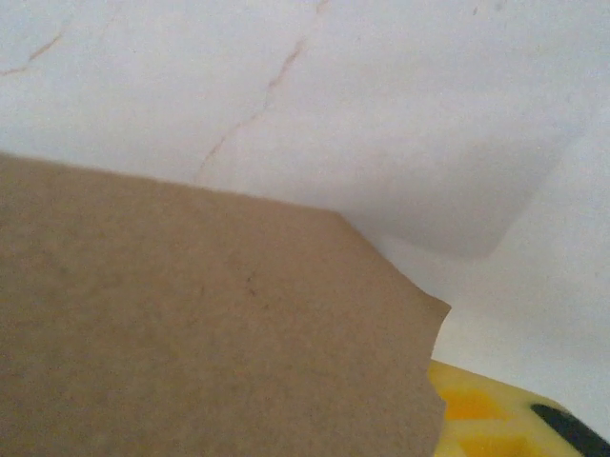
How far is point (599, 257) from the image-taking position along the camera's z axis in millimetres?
92

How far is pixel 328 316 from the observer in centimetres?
7.7

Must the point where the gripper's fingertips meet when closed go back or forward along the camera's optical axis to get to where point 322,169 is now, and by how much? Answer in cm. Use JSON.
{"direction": "forward", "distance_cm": 2.8}

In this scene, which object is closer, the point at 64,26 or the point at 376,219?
the point at 376,219

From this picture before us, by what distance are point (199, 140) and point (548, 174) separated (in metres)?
0.114

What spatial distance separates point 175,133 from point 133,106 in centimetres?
2.6

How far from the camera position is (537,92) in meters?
0.094

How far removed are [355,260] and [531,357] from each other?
5.5cm

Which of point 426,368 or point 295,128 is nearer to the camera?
point 426,368

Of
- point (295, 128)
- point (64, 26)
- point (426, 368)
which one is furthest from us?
point (64, 26)

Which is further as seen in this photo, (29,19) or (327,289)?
(29,19)

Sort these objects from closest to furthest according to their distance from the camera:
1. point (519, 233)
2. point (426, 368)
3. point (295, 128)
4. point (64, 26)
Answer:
point (426, 368), point (519, 233), point (295, 128), point (64, 26)

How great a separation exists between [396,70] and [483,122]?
0.094ft

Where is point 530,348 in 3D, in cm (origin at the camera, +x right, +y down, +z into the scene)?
(6.2, 3.3, 10.1)

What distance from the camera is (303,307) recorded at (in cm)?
7.4

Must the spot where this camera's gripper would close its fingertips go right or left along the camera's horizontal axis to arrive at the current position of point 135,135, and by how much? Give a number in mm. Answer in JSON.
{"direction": "left", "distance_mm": 71}

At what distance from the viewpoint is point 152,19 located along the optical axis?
0.477ft

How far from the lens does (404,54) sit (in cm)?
10.7

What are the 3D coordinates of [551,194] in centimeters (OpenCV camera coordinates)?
(6.4, -0.9, 9.5)

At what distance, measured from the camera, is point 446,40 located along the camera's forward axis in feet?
0.334

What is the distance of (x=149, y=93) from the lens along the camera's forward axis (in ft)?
0.493

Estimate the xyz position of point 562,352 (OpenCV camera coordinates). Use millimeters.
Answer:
(68, 33, 98)

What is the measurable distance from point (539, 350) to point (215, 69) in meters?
0.136

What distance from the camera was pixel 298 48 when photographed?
0.395 feet

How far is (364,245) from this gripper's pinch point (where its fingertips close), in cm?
3.9

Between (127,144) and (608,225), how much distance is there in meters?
0.168

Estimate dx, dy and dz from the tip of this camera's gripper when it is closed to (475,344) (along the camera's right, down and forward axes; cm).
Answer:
(4.8, 0.0, 1.3)
